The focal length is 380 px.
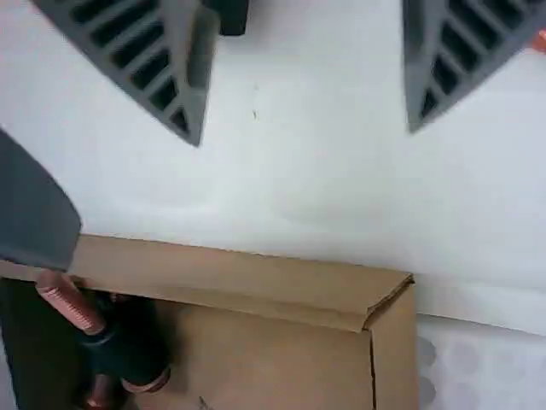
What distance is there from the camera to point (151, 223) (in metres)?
0.22

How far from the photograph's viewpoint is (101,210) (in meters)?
0.22

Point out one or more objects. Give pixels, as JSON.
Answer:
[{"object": "cardboard box", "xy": [257, 278]}]

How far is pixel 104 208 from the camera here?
22.3cm

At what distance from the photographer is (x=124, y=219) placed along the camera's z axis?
222mm

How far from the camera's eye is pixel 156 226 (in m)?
0.22
